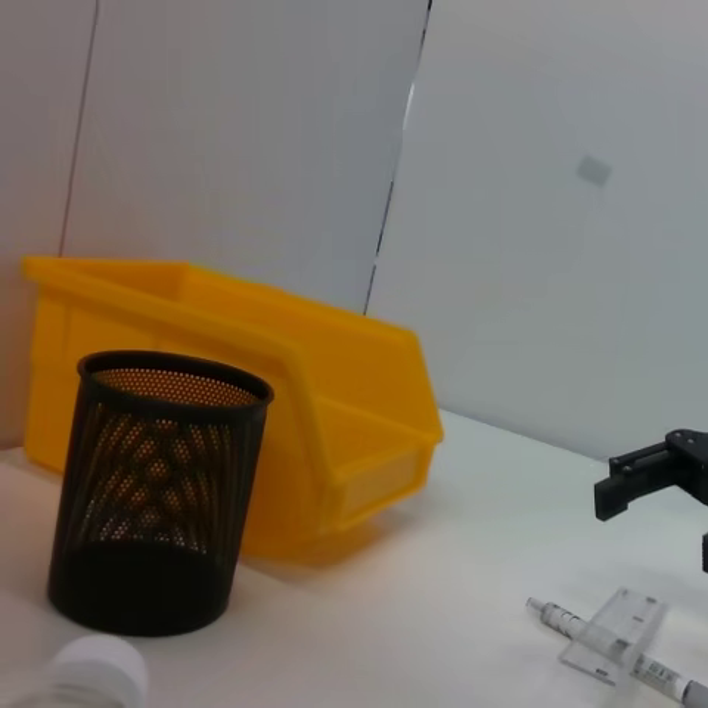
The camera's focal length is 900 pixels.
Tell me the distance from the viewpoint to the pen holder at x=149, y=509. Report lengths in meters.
It's 0.374 m away.

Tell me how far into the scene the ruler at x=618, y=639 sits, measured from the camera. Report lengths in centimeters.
46.0 cm.

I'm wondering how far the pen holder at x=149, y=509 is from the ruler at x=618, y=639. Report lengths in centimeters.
Looks like 24.0 cm.

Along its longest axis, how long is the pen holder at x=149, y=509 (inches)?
My estimate is 5.1 in.

